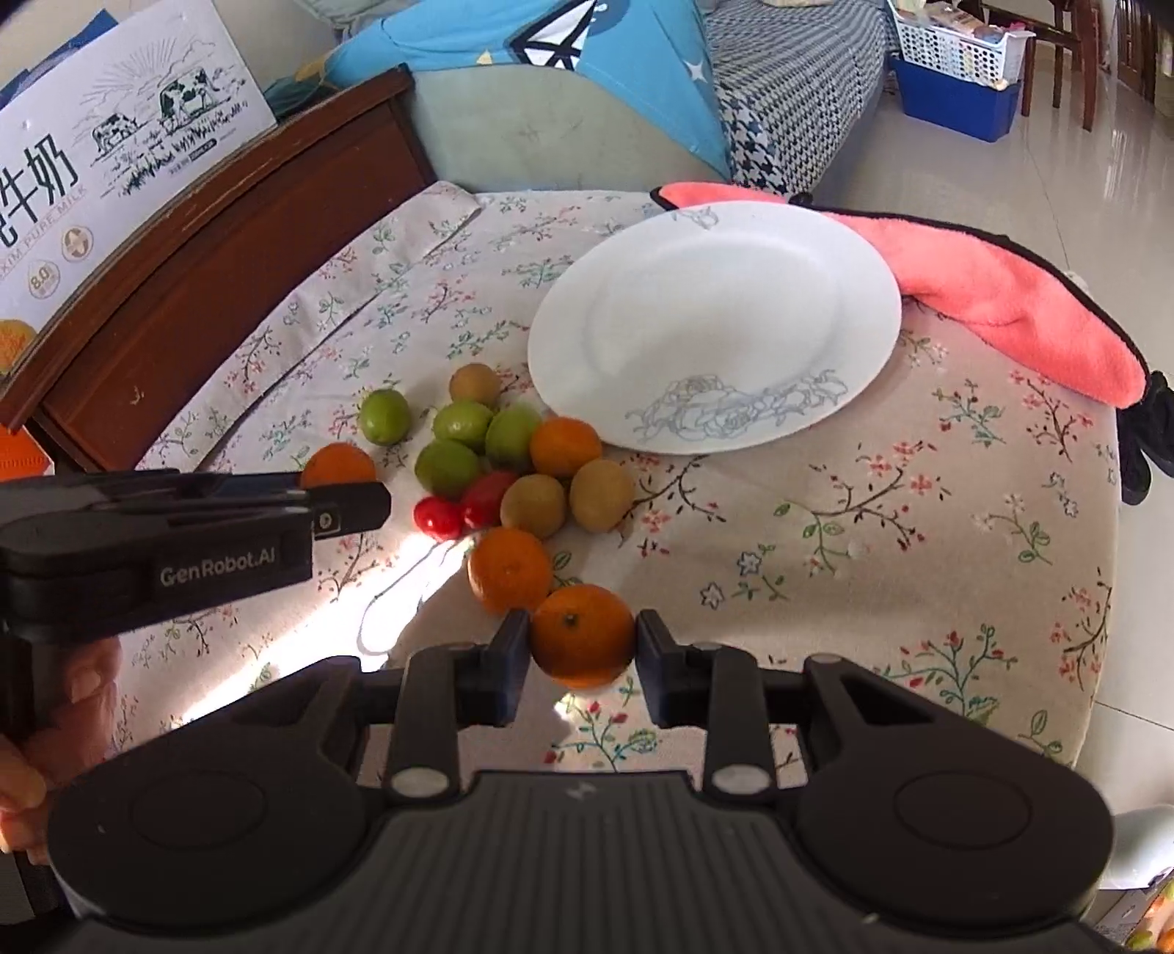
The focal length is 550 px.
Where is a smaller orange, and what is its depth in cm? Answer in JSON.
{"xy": [564, 445], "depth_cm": 23.2}
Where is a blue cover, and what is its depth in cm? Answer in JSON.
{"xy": [646, 51], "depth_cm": 31.7}
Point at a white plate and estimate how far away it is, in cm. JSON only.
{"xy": [727, 326], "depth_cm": 27.6}
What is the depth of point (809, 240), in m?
0.280
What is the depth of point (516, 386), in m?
0.300
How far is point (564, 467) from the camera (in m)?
0.233
